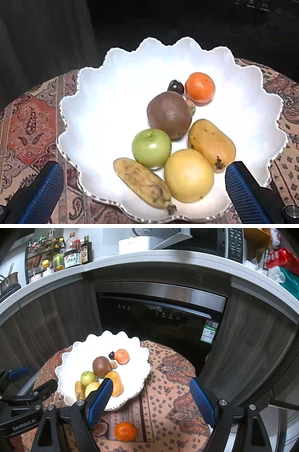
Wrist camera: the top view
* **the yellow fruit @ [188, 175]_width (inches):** 2.0
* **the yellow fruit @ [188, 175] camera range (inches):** 9.1
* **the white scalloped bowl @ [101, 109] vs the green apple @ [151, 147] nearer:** green apple
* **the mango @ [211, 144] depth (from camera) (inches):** 10.5
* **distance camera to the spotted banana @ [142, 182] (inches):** 9.4
